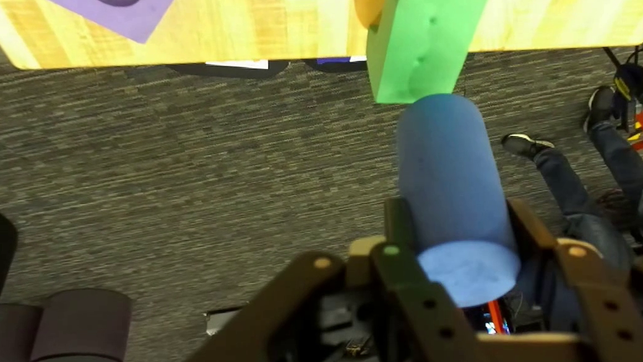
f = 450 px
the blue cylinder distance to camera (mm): 157
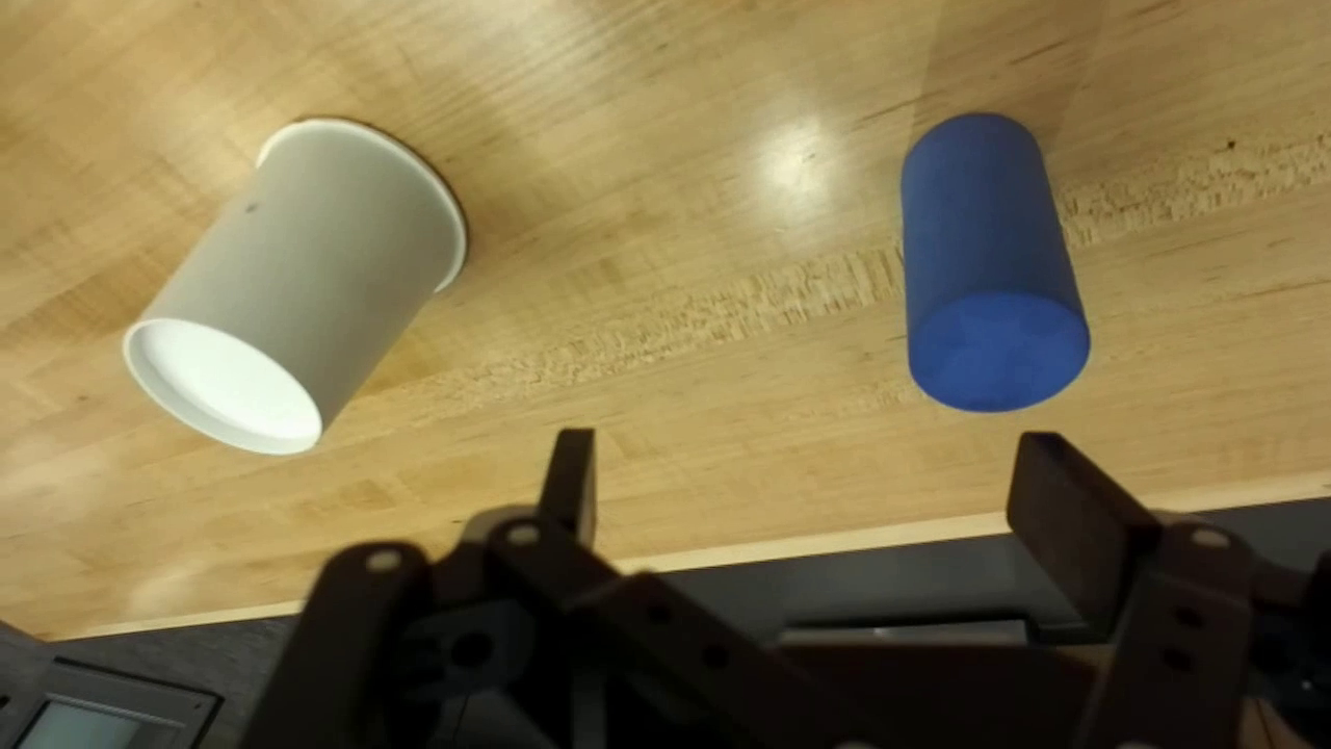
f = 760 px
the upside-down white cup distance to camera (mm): 218
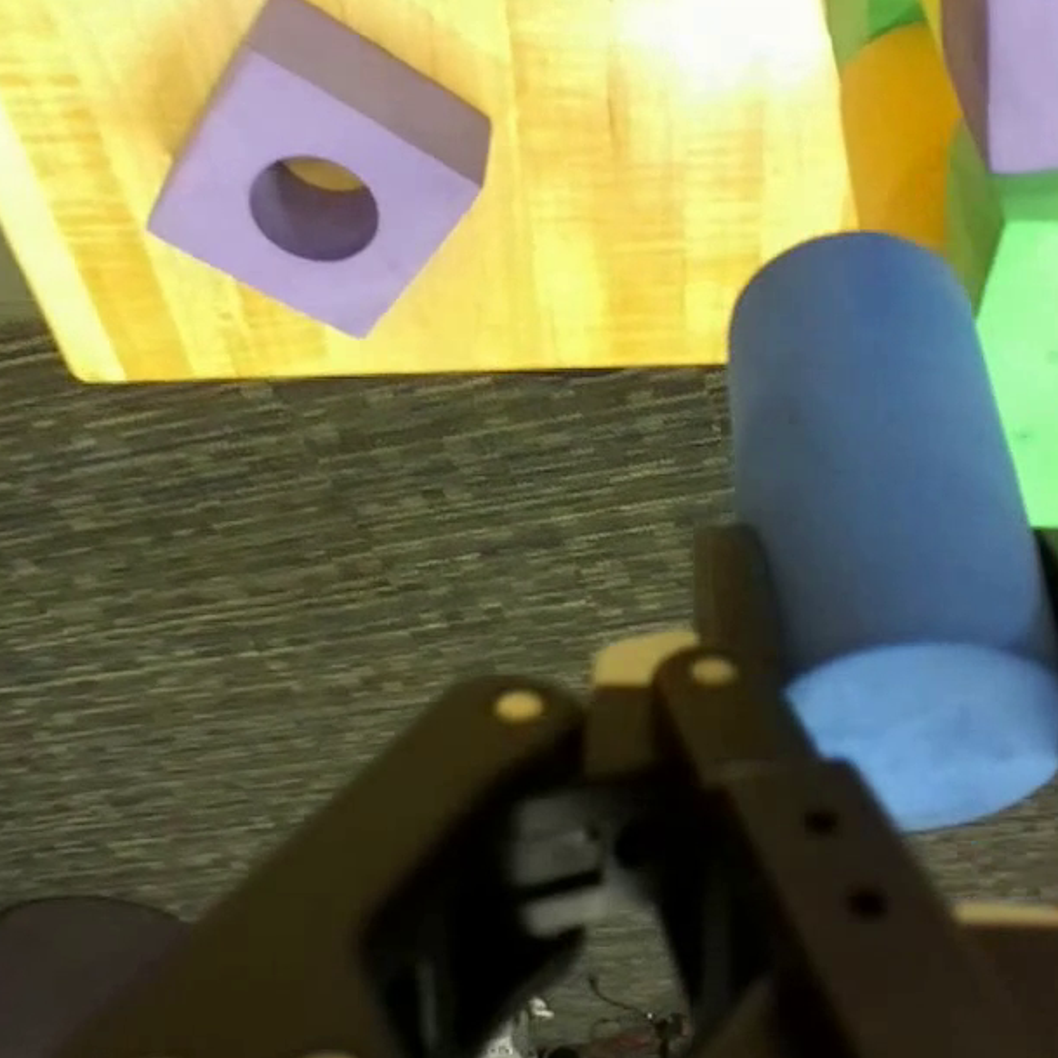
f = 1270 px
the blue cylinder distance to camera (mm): 169
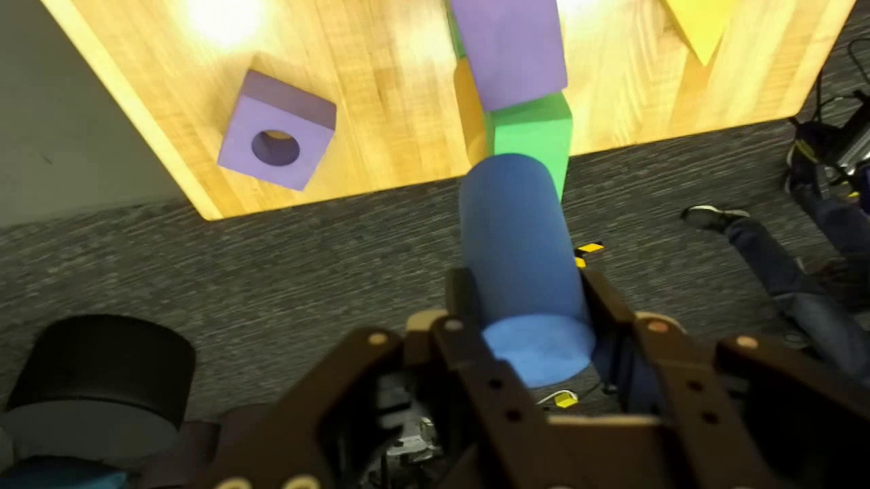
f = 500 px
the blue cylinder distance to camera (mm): 160
